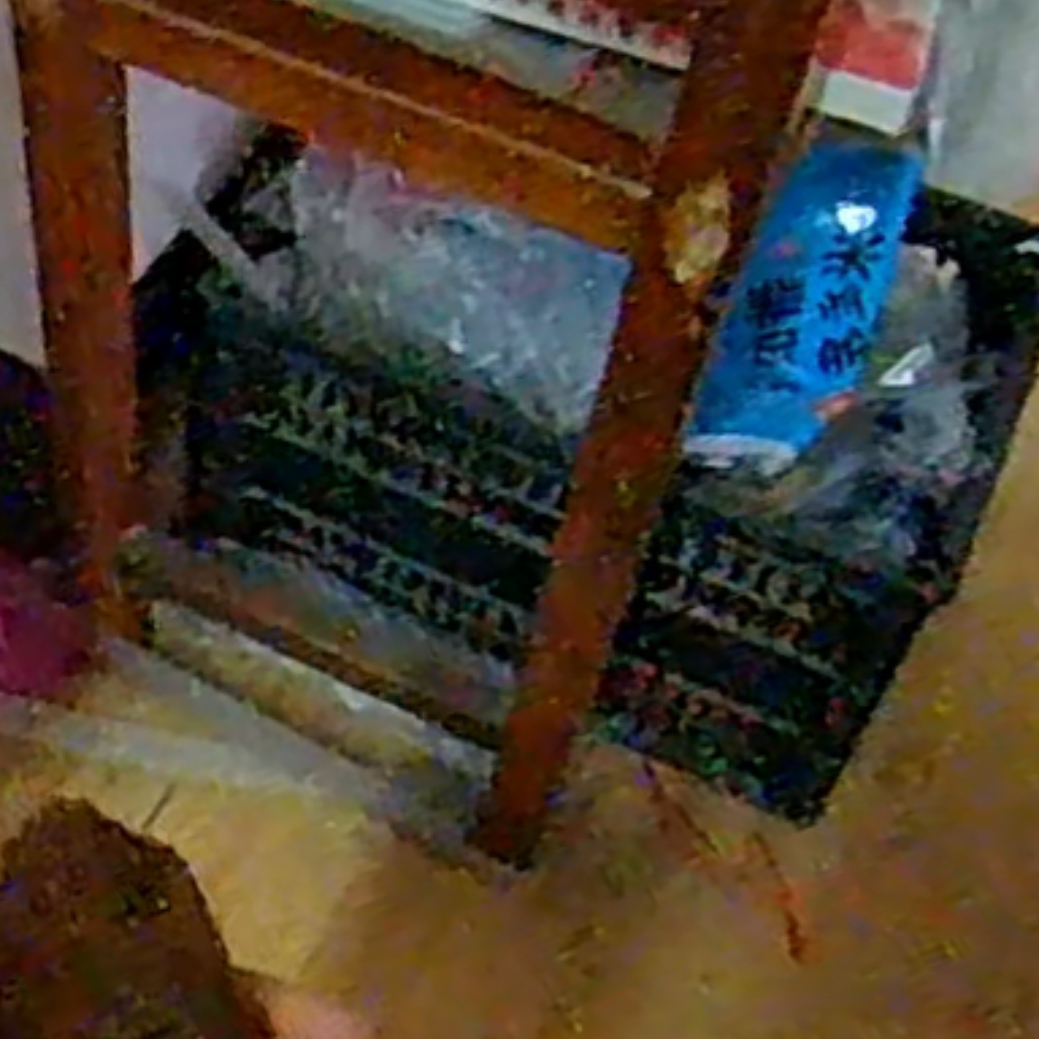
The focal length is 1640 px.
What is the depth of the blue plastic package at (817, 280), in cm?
95.0
